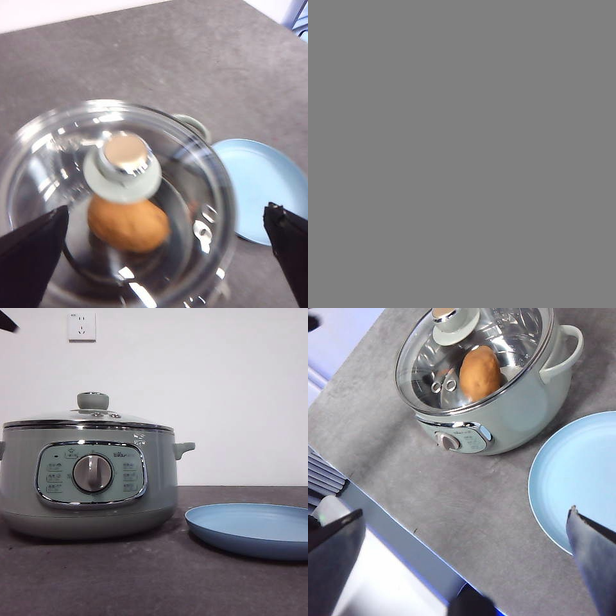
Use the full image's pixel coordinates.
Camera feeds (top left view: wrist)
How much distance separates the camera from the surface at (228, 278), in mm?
approximately 394 mm

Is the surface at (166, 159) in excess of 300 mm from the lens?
yes

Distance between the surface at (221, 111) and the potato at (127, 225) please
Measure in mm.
approximately 387 mm

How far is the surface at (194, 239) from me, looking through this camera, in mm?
approximately 309 mm

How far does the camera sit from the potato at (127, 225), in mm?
approximately 311 mm

